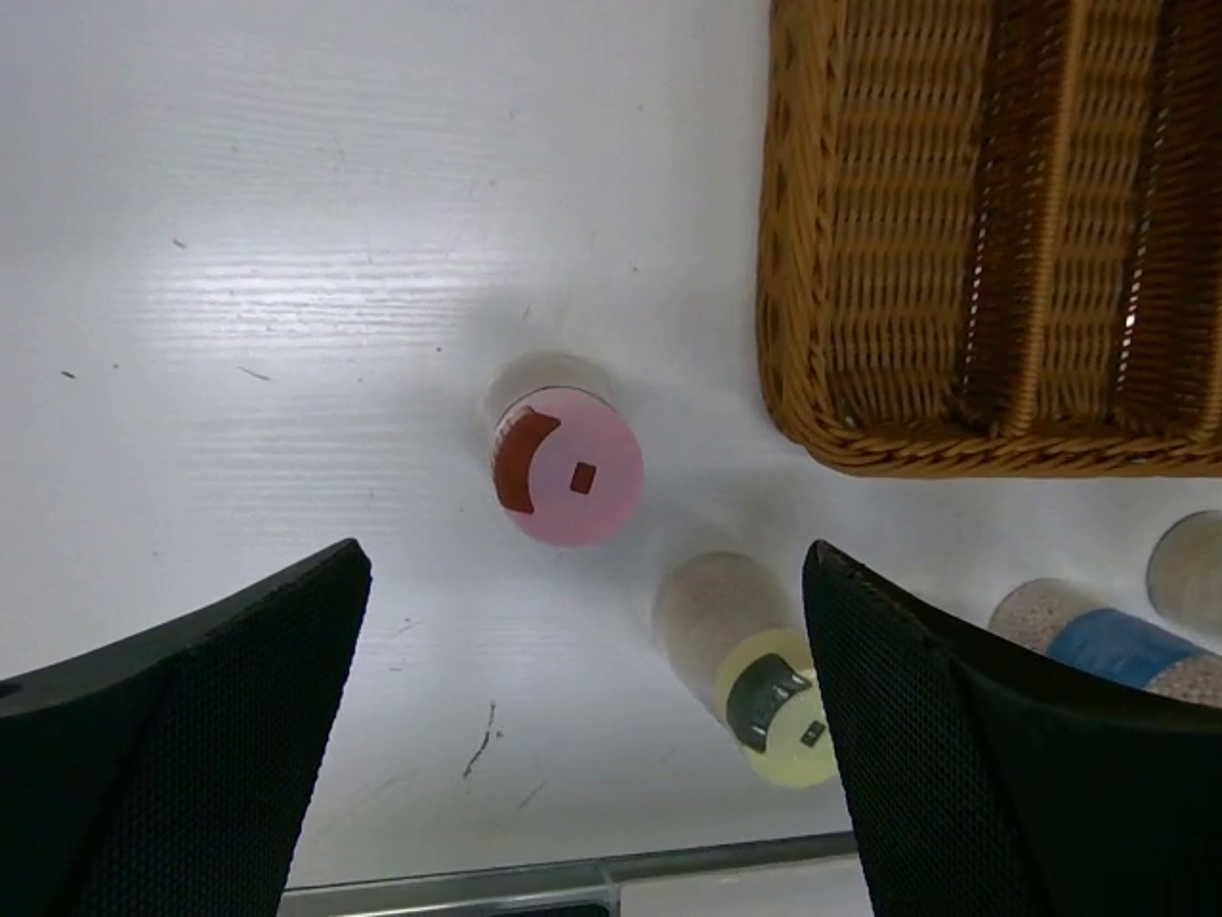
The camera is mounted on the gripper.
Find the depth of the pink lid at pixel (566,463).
230 mm
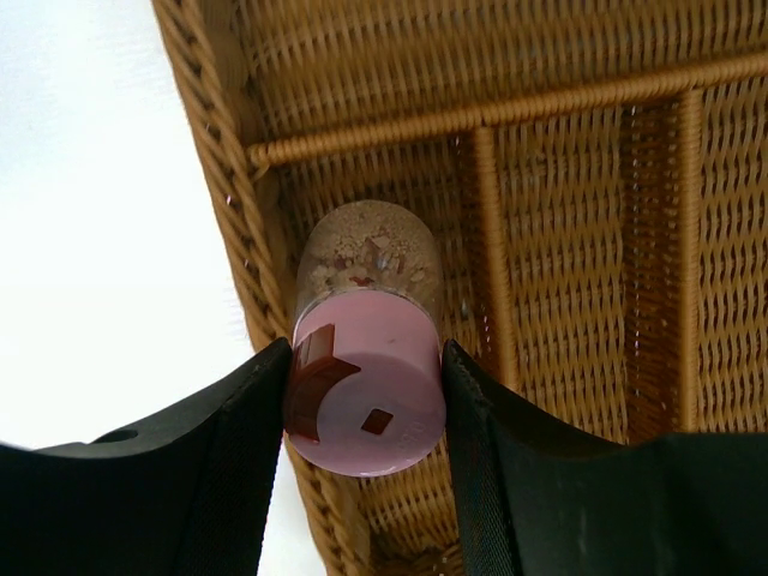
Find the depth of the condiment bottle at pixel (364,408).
125 mm
